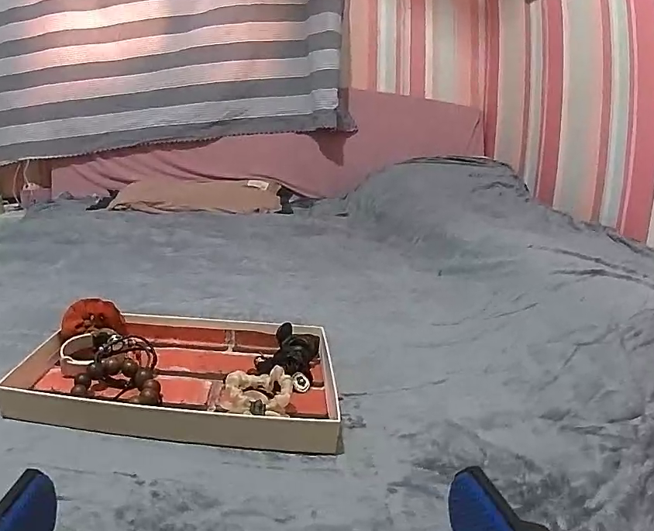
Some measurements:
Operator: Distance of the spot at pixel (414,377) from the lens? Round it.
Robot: 0.57 m
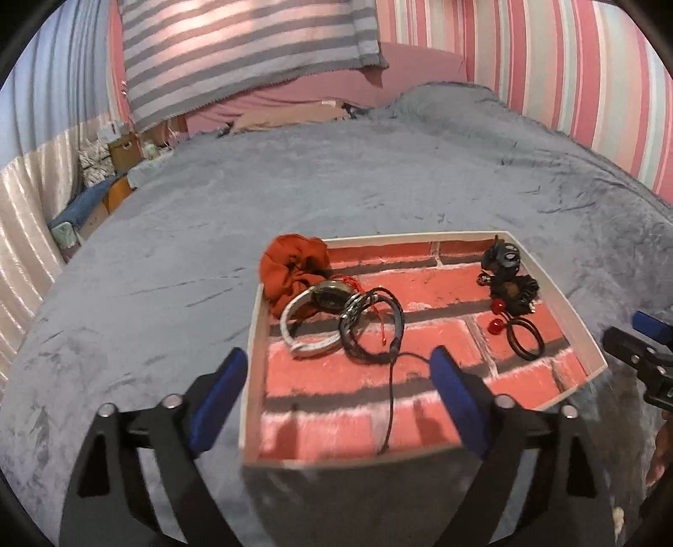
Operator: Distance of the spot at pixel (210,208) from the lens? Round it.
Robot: 0.47 m
